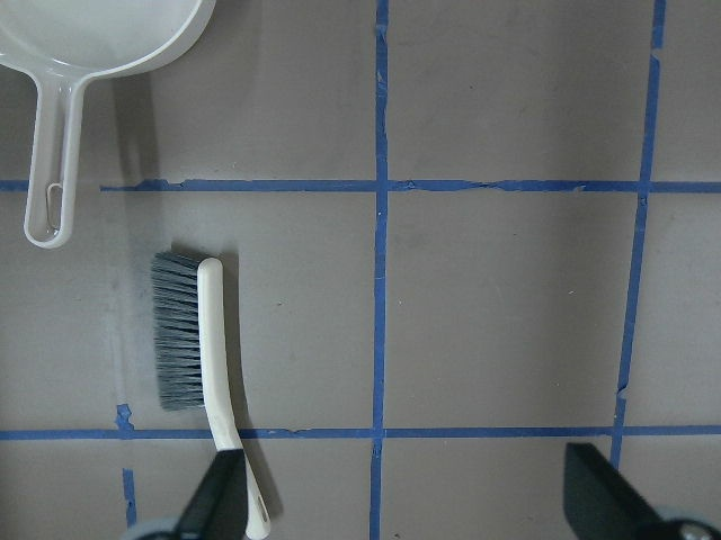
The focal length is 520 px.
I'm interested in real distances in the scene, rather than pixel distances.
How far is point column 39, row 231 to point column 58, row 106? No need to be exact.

Looks like 9 centimetres.

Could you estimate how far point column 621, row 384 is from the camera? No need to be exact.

51 centimetres.

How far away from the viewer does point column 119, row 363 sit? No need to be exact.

Close to 49 centimetres.

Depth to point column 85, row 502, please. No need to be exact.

Close to 52 centimetres.

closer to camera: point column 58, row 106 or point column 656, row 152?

I'd say point column 58, row 106.

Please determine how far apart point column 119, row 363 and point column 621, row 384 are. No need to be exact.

Roughly 48 centimetres in a straight line.

